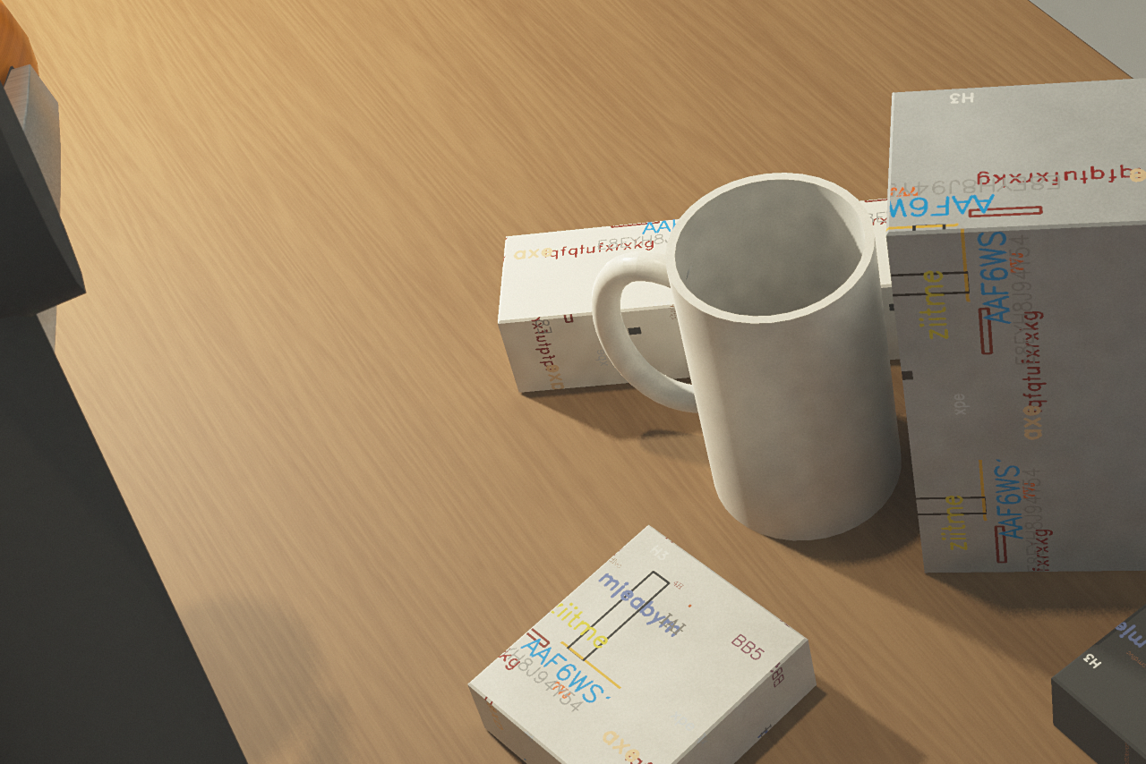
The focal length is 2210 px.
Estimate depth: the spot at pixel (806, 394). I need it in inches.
27.5
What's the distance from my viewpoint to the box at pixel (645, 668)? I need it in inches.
27.5
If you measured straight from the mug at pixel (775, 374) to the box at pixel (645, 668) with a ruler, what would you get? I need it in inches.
4.0
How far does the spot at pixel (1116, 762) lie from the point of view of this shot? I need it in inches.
26.1
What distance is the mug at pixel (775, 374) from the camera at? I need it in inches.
27.2
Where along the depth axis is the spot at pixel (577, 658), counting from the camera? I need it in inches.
27.8
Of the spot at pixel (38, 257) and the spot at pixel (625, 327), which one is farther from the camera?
spot at pixel (625, 327)
